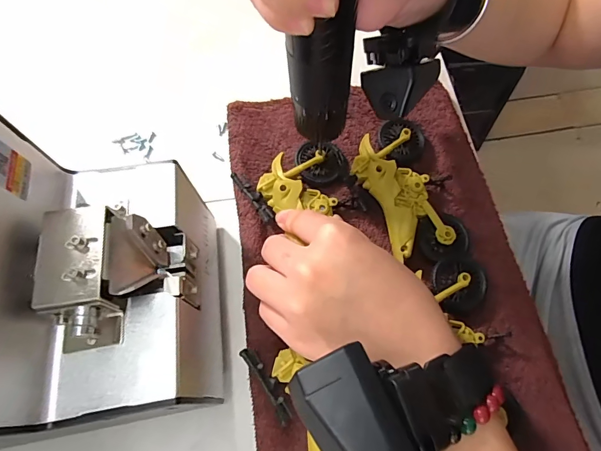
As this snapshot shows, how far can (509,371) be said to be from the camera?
0.763ft

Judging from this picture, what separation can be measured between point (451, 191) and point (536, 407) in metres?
0.158

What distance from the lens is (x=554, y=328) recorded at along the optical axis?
35.2 cm

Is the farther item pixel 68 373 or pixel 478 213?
pixel 478 213

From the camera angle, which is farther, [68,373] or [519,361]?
[519,361]

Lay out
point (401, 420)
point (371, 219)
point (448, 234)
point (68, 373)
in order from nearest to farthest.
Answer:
point (401, 420), point (68, 373), point (448, 234), point (371, 219)

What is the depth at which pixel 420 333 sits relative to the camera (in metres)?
0.184

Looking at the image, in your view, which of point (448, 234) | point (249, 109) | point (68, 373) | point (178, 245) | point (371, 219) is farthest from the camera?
point (249, 109)

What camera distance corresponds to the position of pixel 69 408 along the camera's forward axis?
0.591 ft

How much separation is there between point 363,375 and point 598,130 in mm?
1391

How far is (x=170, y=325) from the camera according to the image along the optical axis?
0.628 feet

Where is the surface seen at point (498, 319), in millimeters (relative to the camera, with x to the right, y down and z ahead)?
(134, 64, 244)

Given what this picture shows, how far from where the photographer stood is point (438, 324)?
19.0 centimetres

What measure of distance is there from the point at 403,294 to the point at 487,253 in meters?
0.114

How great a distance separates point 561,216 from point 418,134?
0.278m

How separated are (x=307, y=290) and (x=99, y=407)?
3.95 inches

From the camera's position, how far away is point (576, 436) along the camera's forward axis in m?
0.214

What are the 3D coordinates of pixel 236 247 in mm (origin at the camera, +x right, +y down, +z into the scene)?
(-44, 16, 296)

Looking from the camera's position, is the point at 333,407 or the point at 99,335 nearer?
the point at 333,407

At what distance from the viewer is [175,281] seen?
0.665ft

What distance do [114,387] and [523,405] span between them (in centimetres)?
22.5

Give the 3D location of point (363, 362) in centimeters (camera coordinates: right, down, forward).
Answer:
(2.7, 5.7, 15.9)

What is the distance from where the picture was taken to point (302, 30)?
0.173 meters
